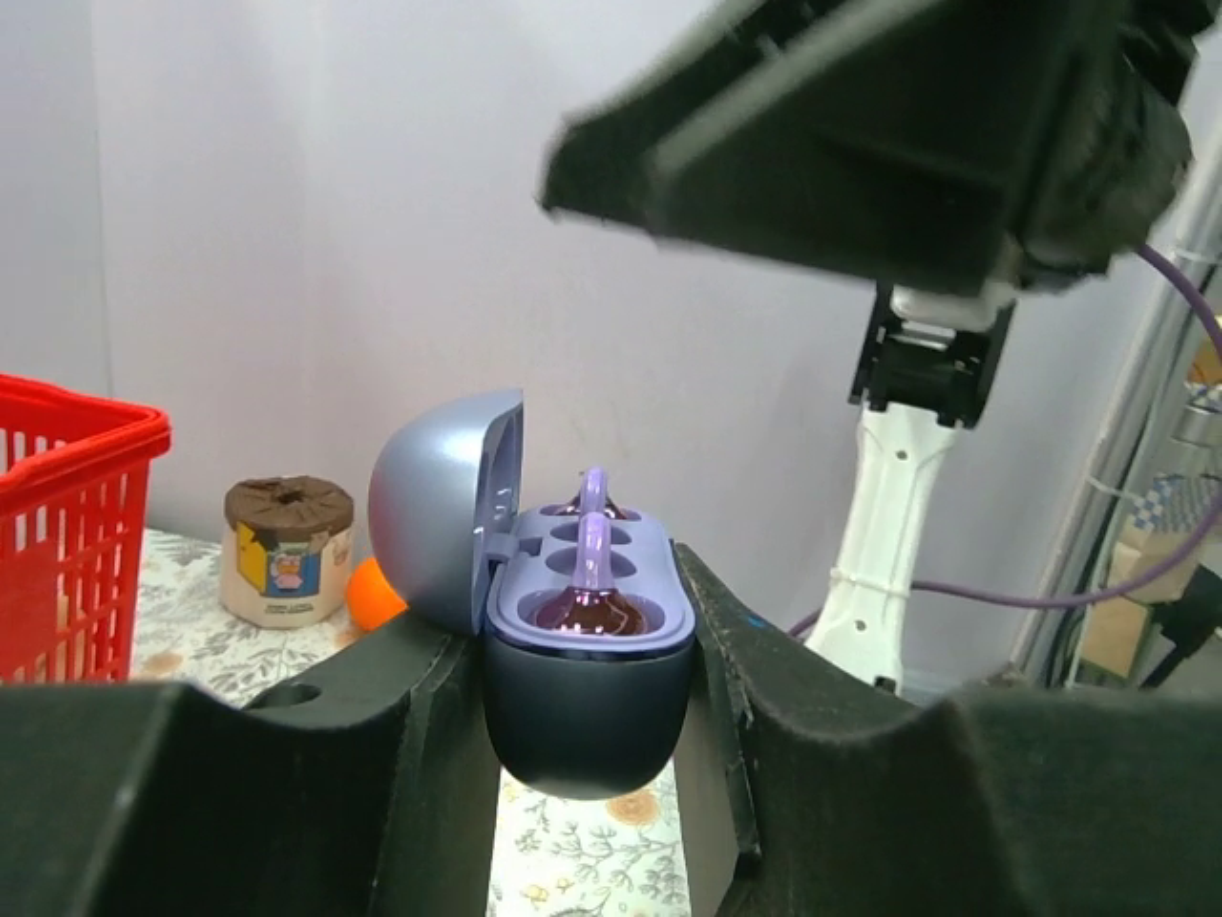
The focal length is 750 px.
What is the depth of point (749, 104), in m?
0.127
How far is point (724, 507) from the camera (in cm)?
77.4
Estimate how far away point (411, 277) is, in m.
0.755
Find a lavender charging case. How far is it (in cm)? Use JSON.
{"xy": [583, 711], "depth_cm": 8.5}
